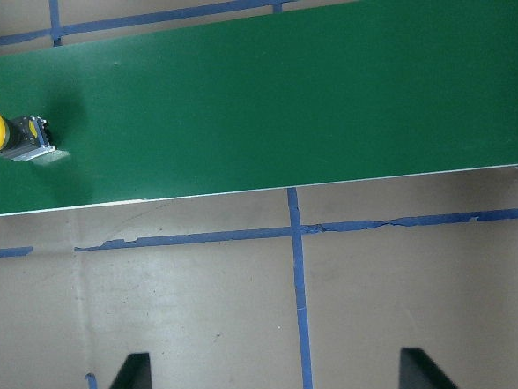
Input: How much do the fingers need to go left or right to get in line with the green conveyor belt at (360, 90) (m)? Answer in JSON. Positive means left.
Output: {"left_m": -0.089}
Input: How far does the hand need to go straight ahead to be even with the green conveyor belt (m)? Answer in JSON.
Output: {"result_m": 0.207}
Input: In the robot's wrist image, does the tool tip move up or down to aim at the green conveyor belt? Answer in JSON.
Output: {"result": "up"}
